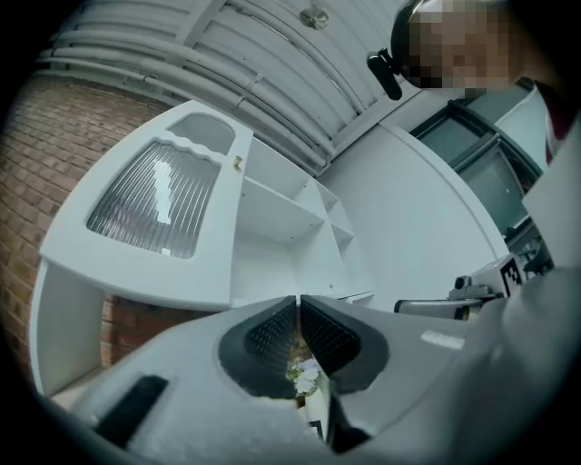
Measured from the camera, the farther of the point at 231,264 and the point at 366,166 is the point at 366,166.
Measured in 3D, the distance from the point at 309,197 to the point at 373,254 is 669 mm.
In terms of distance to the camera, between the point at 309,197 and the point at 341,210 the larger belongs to the point at 341,210.
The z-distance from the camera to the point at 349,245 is 769 mm.
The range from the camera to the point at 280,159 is 635 mm.
